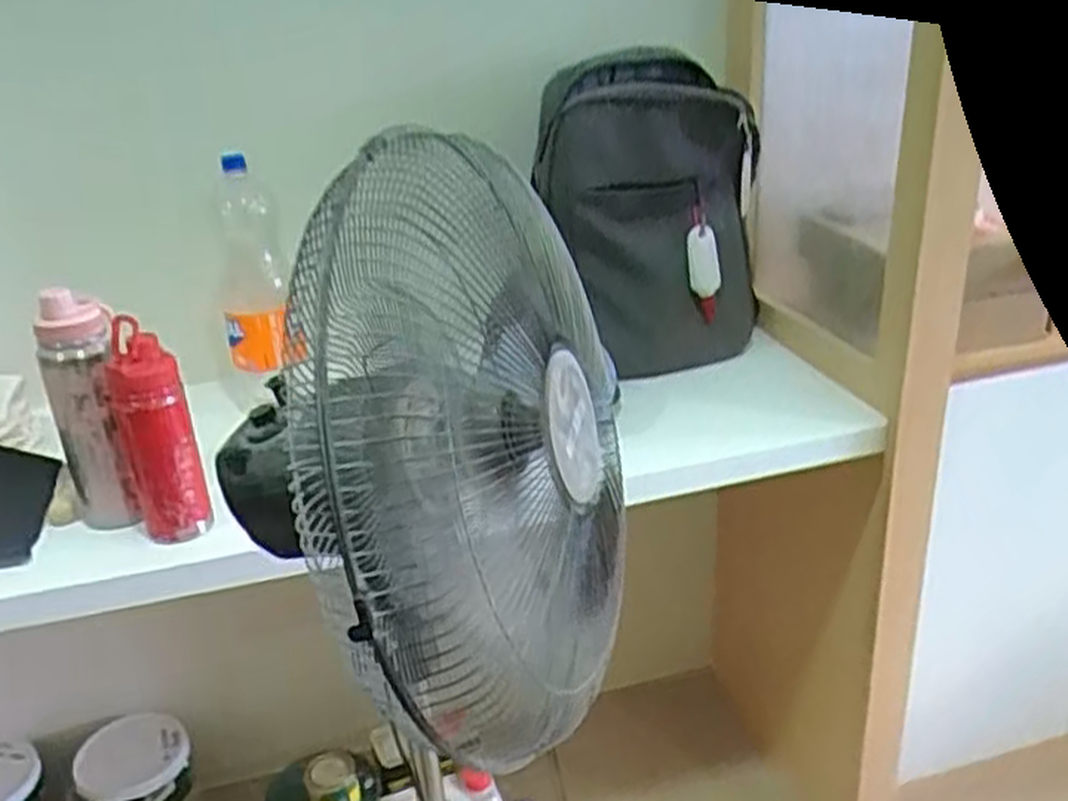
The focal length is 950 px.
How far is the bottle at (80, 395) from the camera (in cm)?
102.6
